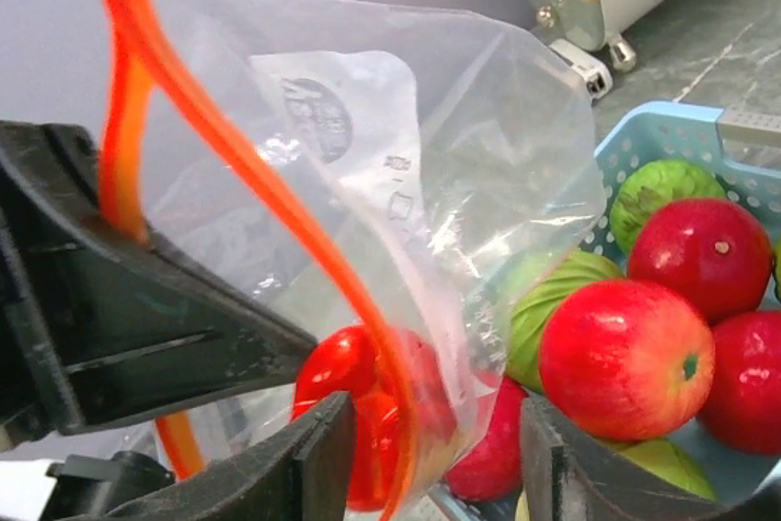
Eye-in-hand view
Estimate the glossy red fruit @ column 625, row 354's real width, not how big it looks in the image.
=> 0.077m
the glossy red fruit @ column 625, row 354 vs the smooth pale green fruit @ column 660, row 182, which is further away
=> The smooth pale green fruit
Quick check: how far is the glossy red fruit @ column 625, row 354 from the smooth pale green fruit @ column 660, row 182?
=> 0.159m
